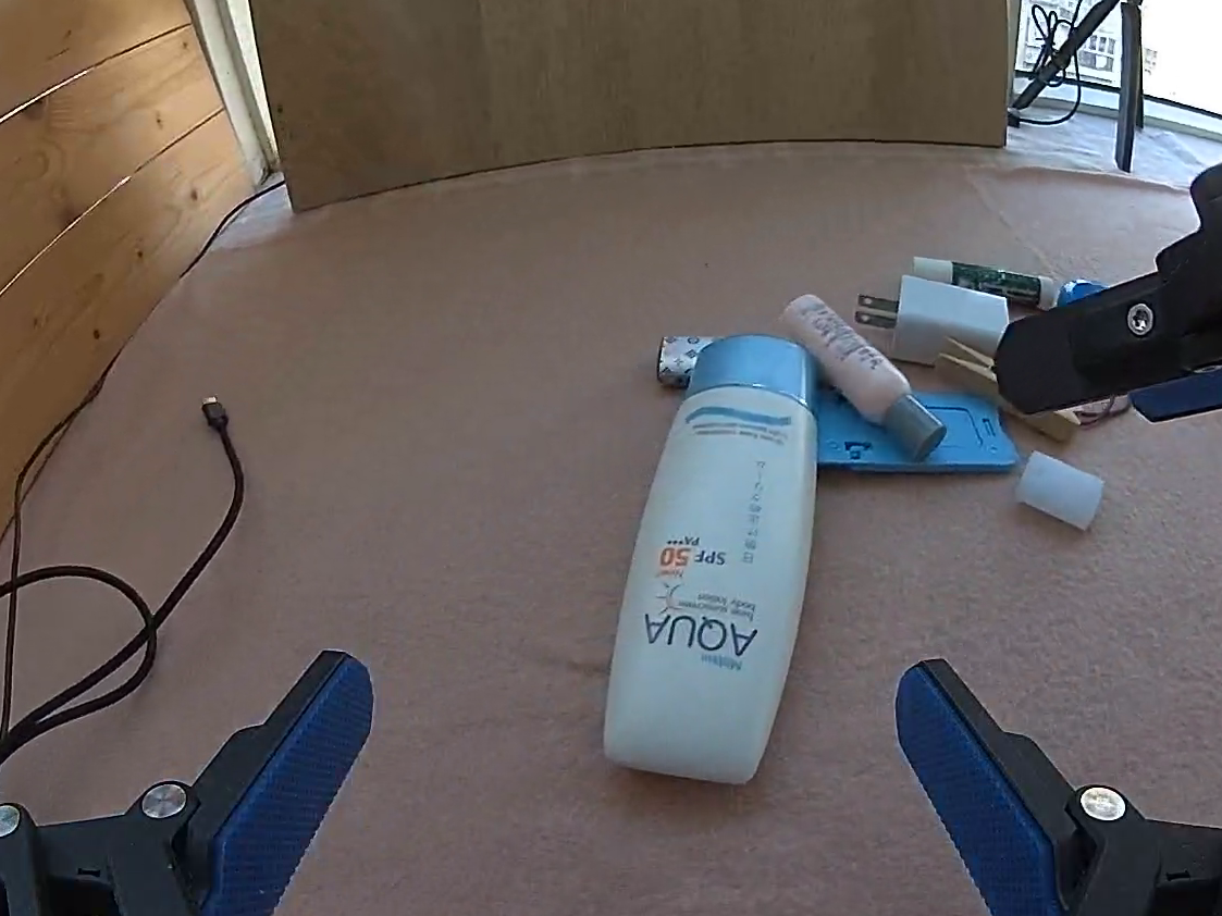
The physical width of the white AQUA sunscreen bottle comes out to 4.6 centimeters.
distance from the white AQUA sunscreen bottle near x=725, y=541 to the tripod near x=1135, y=94 is roughly 54.7 centimeters
Between the tripod and the small white cap near x=1051, y=486, the one closer to the camera is the small white cap.
